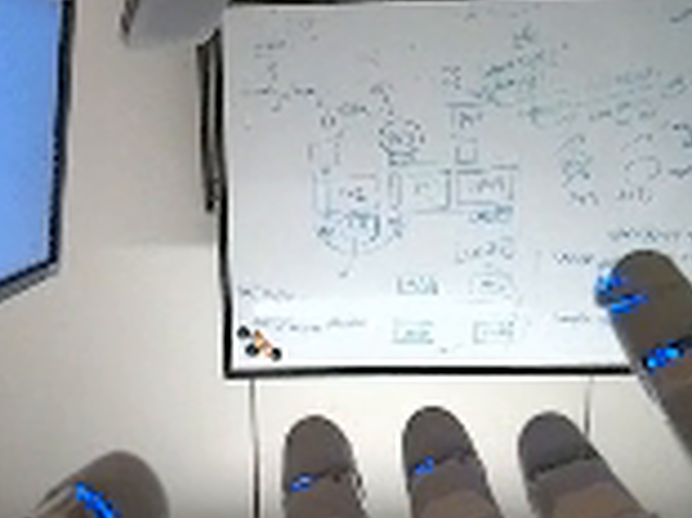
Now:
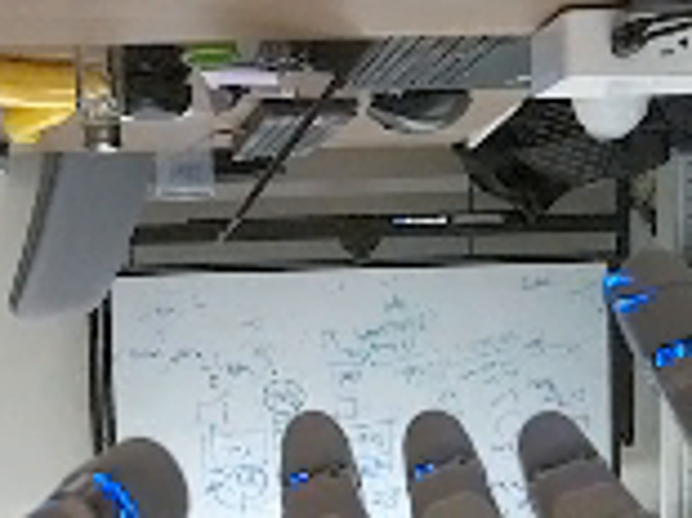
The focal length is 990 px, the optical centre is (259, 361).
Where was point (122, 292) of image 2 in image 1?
[234, 23]
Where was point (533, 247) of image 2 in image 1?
out of view
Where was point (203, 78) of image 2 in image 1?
out of view
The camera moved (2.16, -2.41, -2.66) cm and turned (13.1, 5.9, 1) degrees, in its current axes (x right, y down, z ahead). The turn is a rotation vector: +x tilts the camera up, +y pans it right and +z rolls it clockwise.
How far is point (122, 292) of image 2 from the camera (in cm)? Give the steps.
Same point in image 1: (234, 23)
Lens distortion: small, but non-square pixels can throw off triangulation
Depth ≈ 222.6 cm
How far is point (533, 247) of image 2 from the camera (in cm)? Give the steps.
Same point in image 1: out of view, so can't triangulate
Depth ≈ 233.8 cm
